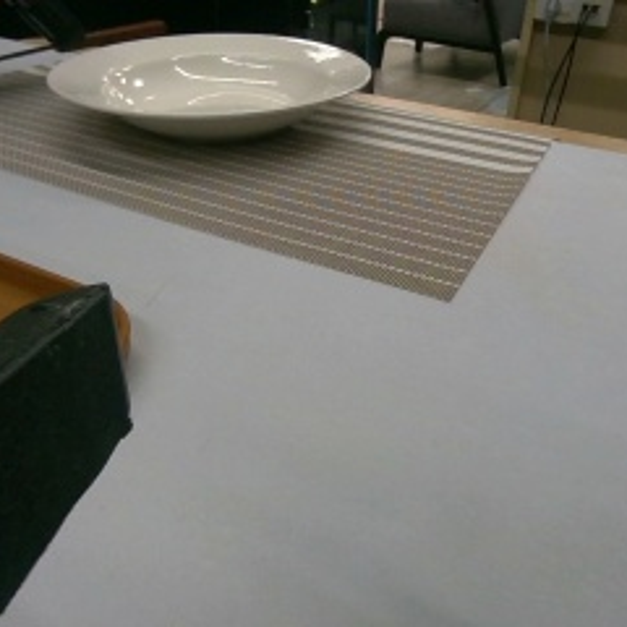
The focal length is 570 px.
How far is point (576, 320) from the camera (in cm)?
22.7
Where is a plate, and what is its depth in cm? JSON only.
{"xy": [215, 84], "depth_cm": 44.1}
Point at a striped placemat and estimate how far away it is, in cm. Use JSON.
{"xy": [372, 192], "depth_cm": 31.6}
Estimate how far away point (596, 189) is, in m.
0.330
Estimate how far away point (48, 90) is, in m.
0.449
